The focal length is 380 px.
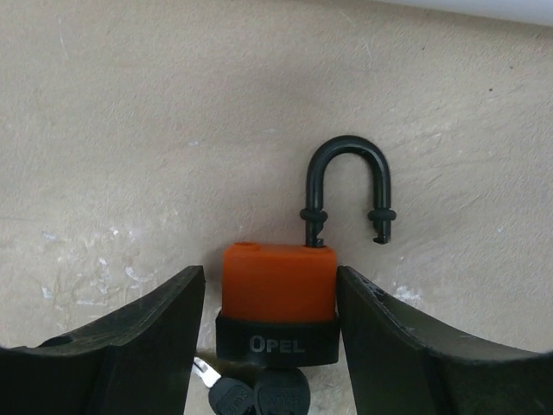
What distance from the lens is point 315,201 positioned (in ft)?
0.473

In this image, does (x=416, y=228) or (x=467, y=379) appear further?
(x=416, y=228)

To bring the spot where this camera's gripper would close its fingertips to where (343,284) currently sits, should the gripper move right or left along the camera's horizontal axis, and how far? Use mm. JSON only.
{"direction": "right", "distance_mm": 26}

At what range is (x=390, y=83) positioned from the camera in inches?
5.54

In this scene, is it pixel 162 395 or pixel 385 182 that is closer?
pixel 162 395

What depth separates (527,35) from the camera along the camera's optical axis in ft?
0.445

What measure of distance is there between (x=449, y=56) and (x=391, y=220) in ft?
0.211

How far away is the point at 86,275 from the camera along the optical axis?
158mm

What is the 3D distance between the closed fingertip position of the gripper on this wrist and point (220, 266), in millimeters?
21

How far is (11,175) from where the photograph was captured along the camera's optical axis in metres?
0.154

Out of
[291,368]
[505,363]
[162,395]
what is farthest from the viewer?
[291,368]

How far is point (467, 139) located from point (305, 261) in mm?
77

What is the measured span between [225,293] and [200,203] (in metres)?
0.039

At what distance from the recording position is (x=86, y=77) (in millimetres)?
146

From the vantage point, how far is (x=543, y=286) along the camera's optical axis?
14.8cm

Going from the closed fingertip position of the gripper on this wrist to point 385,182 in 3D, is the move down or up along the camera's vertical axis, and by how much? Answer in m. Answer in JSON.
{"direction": "up", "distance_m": 0.038}

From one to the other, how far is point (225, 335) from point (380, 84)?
4.29 inches

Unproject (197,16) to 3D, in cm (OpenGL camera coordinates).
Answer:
(-3.0, 7.2, -14.1)

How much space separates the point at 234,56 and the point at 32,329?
146 mm

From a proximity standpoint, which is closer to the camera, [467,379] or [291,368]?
[467,379]

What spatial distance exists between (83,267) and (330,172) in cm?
11.1

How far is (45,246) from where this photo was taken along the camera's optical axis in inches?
6.19

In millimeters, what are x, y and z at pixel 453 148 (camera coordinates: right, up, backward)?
(67, 22, -143)

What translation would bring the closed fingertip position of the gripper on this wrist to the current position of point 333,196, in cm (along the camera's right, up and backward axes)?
(2.5, 3.2, 0.0)

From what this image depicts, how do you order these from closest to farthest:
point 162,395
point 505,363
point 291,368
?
point 505,363
point 162,395
point 291,368

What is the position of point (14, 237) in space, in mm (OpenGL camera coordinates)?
(-112, -13, -157)

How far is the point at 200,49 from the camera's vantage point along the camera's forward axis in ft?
0.468
